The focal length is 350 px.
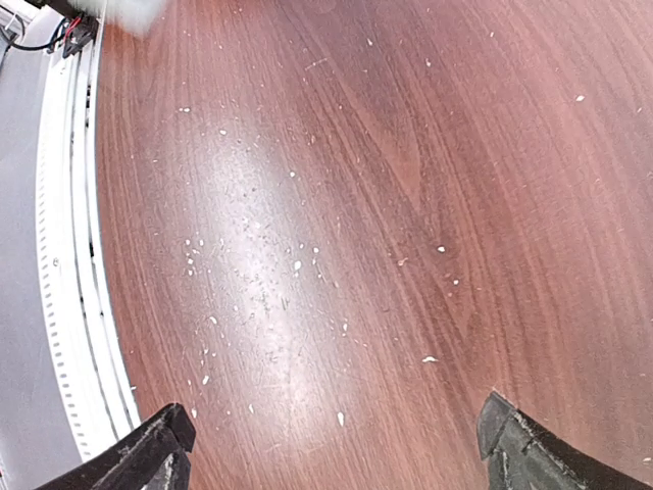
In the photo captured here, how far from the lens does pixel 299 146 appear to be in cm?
23.3

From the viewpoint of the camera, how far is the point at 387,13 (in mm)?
229

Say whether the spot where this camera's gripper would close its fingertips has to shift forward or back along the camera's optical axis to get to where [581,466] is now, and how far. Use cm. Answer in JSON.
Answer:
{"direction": "back", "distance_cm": 4.3}

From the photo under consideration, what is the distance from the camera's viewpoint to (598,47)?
0.599 ft

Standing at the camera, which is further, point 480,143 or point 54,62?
point 54,62

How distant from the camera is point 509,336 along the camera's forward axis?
0.606 feet

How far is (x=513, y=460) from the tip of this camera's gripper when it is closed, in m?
0.052

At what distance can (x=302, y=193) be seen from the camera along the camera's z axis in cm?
22.8

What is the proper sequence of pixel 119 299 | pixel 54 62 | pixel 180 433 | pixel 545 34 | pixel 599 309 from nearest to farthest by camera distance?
pixel 180 433 < pixel 599 309 < pixel 545 34 < pixel 119 299 < pixel 54 62

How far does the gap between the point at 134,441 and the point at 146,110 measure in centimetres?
30.4

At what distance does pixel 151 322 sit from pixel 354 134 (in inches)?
8.38

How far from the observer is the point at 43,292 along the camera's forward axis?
11.55 inches

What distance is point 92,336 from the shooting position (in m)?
0.268

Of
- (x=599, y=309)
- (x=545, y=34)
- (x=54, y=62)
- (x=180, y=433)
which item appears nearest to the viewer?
(x=180, y=433)

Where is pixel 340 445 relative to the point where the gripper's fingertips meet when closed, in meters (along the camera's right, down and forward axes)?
(0.004, 0.079, 0.110)

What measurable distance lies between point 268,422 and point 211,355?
63 millimetres

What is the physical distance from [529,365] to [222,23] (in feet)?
1.212

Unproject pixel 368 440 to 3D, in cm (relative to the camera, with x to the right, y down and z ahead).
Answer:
(2.4, 12.7, 19.8)

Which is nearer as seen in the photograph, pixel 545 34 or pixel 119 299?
pixel 545 34

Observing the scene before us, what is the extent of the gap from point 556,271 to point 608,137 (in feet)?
0.343

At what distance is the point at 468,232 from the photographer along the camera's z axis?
0.198m

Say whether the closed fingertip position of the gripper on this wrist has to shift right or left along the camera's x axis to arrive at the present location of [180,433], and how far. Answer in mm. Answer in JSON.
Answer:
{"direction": "left", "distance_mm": 47}

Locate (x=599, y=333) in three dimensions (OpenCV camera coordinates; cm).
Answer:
(16.9, 5.7, 16.8)

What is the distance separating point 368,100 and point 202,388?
0.240 meters

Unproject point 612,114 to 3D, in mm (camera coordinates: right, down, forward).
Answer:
(200, -91, 177)

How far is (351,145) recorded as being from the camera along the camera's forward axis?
0.223m

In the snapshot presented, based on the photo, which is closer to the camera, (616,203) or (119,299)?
(616,203)
